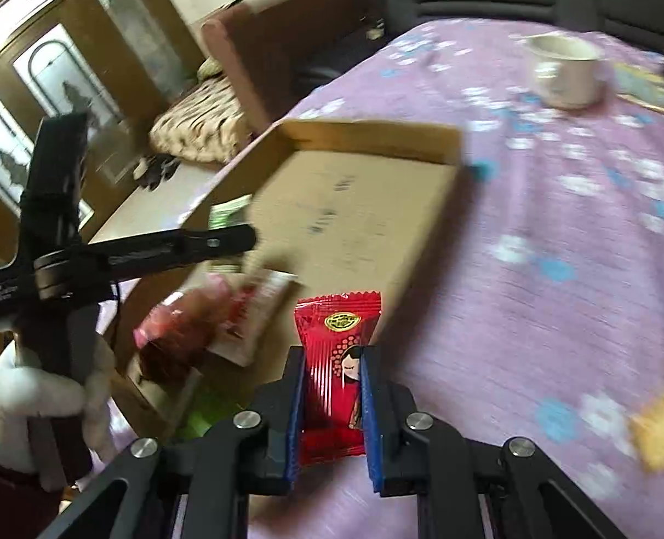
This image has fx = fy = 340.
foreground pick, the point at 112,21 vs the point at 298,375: The point at 298,375
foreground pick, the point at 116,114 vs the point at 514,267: The point at 514,267
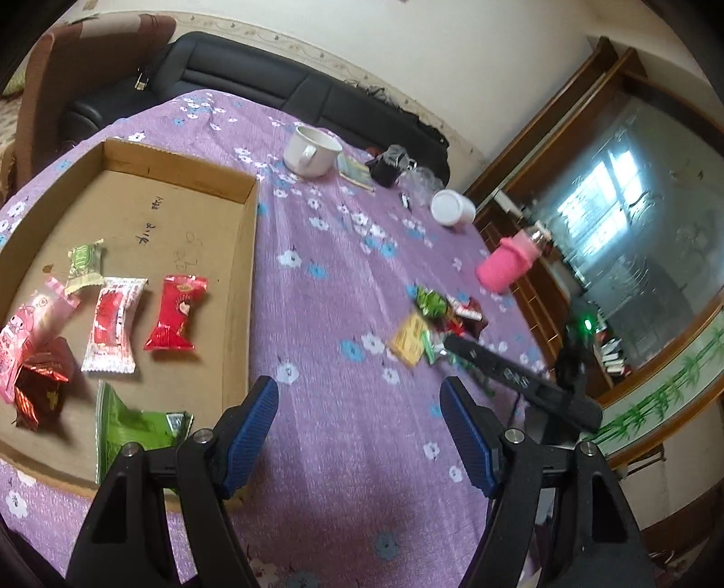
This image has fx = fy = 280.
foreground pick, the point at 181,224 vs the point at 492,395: The point at 181,224
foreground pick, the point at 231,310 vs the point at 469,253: The point at 231,310
